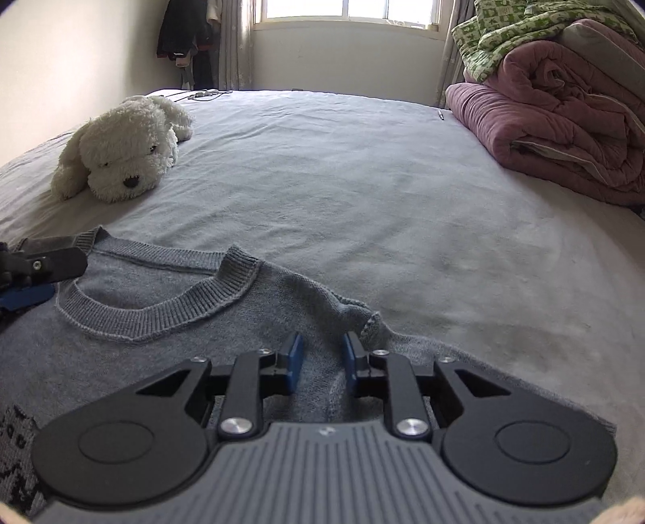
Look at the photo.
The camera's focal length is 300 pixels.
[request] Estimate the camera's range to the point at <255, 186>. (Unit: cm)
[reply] 31.7 cm
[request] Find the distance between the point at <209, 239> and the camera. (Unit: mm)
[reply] 233 mm
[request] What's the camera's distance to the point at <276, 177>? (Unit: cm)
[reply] 33.8 cm
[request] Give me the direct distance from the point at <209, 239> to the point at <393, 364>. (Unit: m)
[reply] 0.192 m
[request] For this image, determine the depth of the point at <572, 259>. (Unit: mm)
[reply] 237 mm
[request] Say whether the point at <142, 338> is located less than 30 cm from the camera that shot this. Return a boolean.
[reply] true
